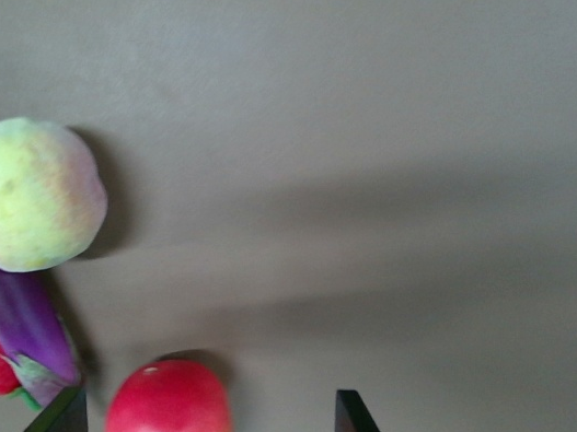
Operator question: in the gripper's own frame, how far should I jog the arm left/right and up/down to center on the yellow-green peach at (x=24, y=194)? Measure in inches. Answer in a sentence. The gripper should go 3.5 inches left and 3.1 inches up.
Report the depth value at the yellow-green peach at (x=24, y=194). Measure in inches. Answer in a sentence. It's about 7.6 inches away.
